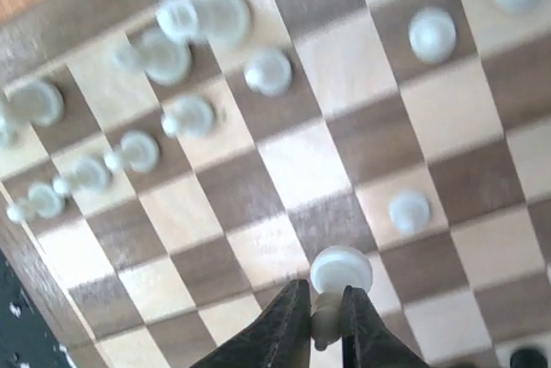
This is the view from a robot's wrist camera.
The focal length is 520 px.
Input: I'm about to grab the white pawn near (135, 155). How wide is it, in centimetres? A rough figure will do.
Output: 2 centimetres
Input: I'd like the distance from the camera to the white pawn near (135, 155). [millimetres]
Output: 211 millimetres
